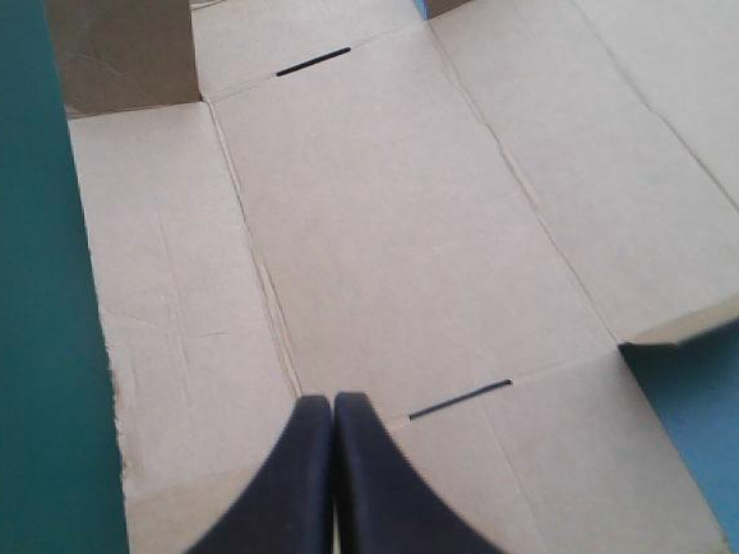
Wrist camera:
How far left/right must the TCP travel to sit in line with the teal-green cover at pixel 26,526?
Answer:
Left by 0.17 metres
How far ahead along the tool axis is the teal-green cover at pixel 26,526 from the TCP?
Answer:
0.19 metres
From the wrist camera's point of view, how high or low is the teal-green cover at pixel 26,526 relative to the gripper's aim?
Answer:
Down by 0.19 metres
